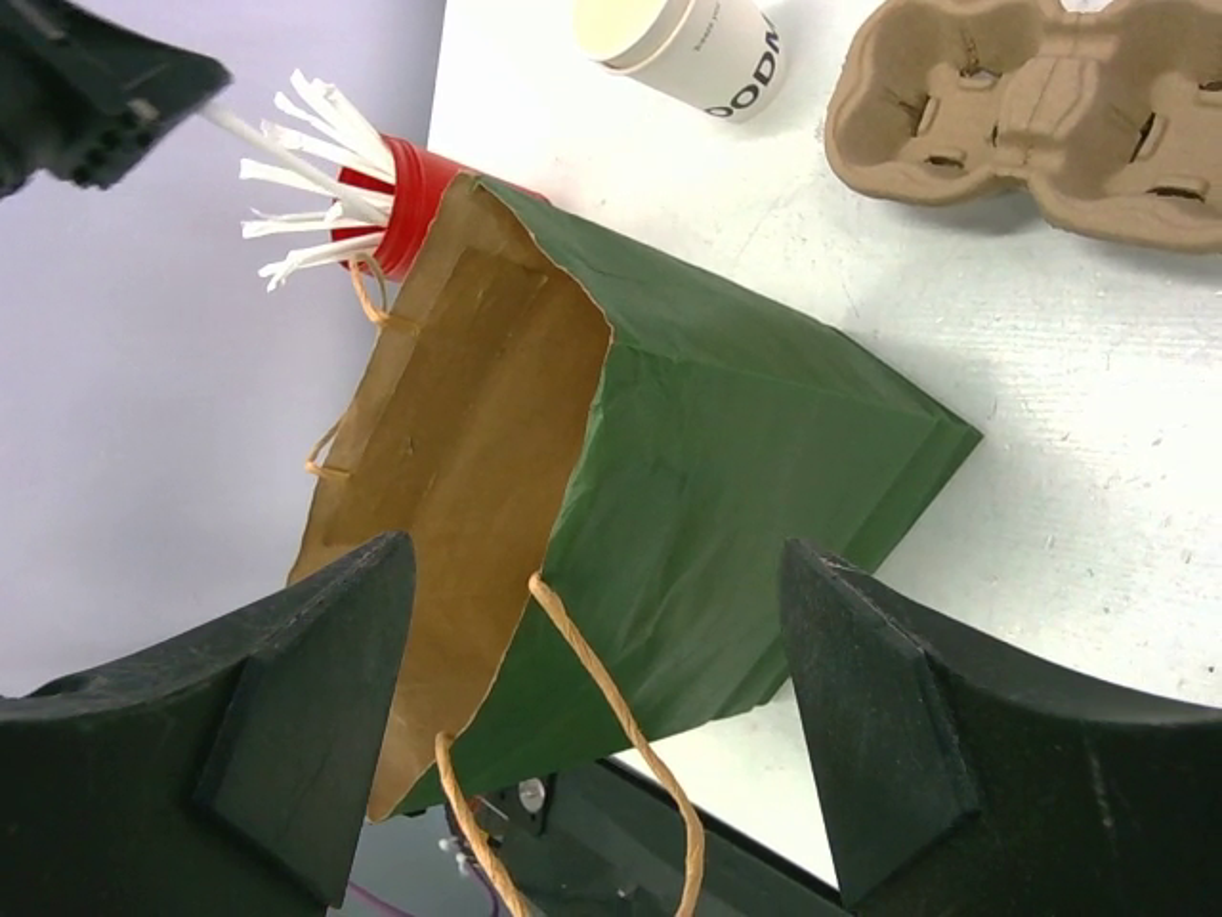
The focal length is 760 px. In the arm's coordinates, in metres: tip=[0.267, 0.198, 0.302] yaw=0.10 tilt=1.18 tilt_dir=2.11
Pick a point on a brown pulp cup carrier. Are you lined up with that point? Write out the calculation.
Brown pulp cup carrier: pixel (965, 100)
Where the gripper would land if it went straight down: (1043, 551)
Error right in the picture ≈ -0.016 m
Error up in the picture ≈ 0.233 m
Picture right, in the arm's axes = (cos(yaw), sin(yaw)) = (cos(0.10), sin(0.10)) = (0.995, 0.100)
Picture up, in the arm's axes = (-sin(yaw), cos(yaw)) = (-0.100, 0.995)
Move = error right × picture right + error up × picture up = -0.016 × (0.995, 0.100) + 0.233 × (-0.100, 0.995) = (-0.039, 0.230) m
Target = tip + move = (0.267, 0.198) + (-0.039, 0.230) = (0.228, 0.428) m
Length of the move = √((-0.039)² + 0.230²) = 0.233 m
Lined up (within 0.02 m)? 0.233 ≥ 0.02, so no
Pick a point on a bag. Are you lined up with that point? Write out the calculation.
Bag: pixel (673, 453)
Where the gripper would land if it went straight down: (1043, 551)
Error right in the picture ≈ -0.039 m
Error up in the picture ≈ 0.029 m
Picture right, in the arm's axes = (cos(yaw), sin(yaw)) = (cos(0.10), sin(0.10)) = (0.995, 0.100)
Picture up, in the arm's axes = (-sin(yaw), cos(yaw)) = (-0.100, 0.995)
Move = error right × picture right + error up × picture up = -0.039 × (0.995, 0.100) + 0.029 × (-0.100, 0.995) = (-0.042, 0.025) m
Target = tip + move = (0.267, 0.198) + (-0.042, 0.025) = (0.225, 0.223) m
Length of the move = √((-0.042)² + 0.025²) = 0.049 m
Lined up (within 0.02 m)? 0.049 ≥ 0.02, so no
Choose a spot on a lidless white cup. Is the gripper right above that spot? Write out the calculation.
Lidless white cup: pixel (707, 52)
Where the gripper would land if it went straight down: (1043, 551)
Error right in the picture ≈ -0.133 m
Error up in the picture ≈ 0.285 m
Picture right, in the arm's axes = (cos(yaw), sin(yaw)) = (cos(0.10), sin(0.10)) = (0.995, 0.100)
Picture up, in the arm's axes = (-sin(yaw), cos(yaw)) = (-0.100, 0.995)
Move = error right × picture right + error up × picture up = -0.133 × (0.995, 0.100) + 0.285 × (-0.100, 0.995) = (-0.161, 0.270) m
Target = tip + move = (0.267, 0.198) + (-0.161, 0.270) = (0.106, 0.468) m
Length of the move = √((-0.161)² + 0.270²) = 0.314 m
Lined up (within 0.02 m)? 0.314 ≥ 0.02, so no
